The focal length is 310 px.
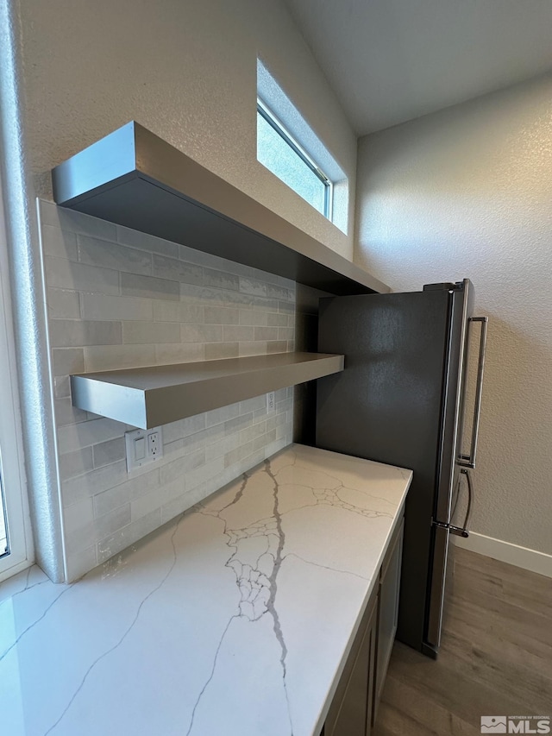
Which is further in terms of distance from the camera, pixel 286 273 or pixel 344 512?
pixel 286 273

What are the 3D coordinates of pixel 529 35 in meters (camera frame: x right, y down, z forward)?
(1.27, -1.67, 1.54)

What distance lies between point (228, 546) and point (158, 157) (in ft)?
3.31

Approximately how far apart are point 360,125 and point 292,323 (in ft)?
5.42

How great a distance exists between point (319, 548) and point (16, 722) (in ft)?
2.33

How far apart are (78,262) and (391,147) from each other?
238cm

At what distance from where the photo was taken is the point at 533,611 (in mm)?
1699

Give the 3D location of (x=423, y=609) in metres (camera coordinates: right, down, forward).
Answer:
(0.69, 1.13, 1.44)

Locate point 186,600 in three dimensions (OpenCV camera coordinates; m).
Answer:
(-0.22, 0.56, 0.74)

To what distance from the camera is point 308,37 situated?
1.57m

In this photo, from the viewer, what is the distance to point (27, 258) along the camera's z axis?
697mm

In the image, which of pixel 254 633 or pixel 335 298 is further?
pixel 335 298

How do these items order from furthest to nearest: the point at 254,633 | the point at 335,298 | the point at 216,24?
the point at 335,298 > the point at 216,24 > the point at 254,633

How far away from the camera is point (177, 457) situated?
3.50 feet

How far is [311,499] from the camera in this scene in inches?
47.9

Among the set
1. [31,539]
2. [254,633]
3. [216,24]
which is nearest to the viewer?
[254,633]

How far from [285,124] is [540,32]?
1.31 metres

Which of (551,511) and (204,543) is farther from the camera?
(551,511)

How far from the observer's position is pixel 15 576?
0.81 meters

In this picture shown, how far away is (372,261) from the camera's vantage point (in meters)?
2.37

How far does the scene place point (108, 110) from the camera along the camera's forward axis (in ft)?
2.63

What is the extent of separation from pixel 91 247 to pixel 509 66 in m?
2.42

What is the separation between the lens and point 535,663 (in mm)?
1428
